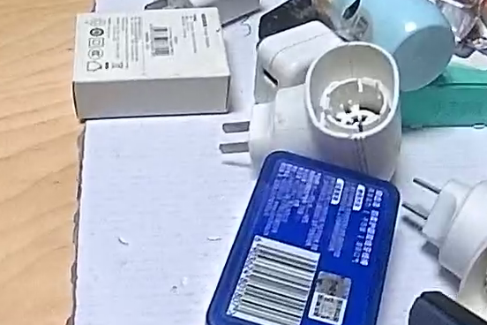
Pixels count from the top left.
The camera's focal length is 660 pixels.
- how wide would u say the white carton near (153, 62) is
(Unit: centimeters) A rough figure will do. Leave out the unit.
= 7
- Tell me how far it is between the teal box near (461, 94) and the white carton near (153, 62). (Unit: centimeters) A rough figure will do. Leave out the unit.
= 15
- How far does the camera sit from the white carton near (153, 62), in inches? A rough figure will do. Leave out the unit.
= 12
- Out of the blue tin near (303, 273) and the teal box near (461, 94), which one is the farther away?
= teal box
